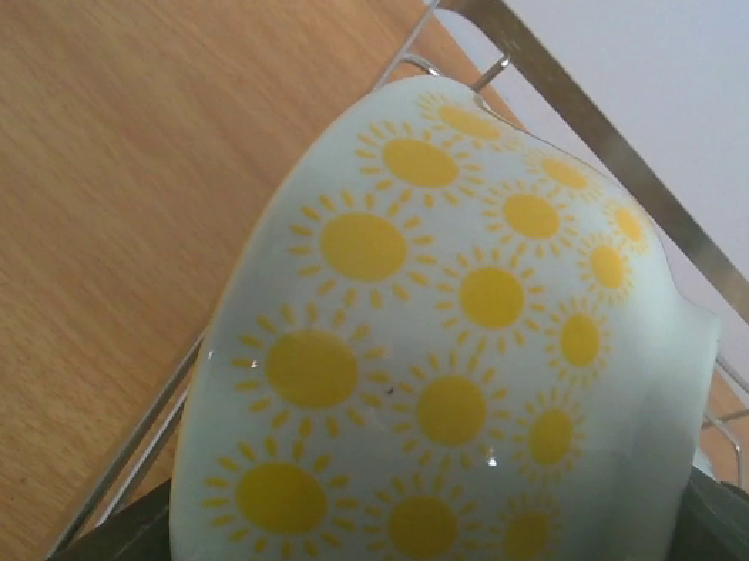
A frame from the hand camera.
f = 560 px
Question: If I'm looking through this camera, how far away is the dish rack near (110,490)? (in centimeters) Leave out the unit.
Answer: 16.8

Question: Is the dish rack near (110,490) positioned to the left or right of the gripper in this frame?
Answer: left

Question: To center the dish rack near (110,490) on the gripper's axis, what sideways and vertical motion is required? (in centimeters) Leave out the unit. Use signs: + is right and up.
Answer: (-9.9, -5.8)

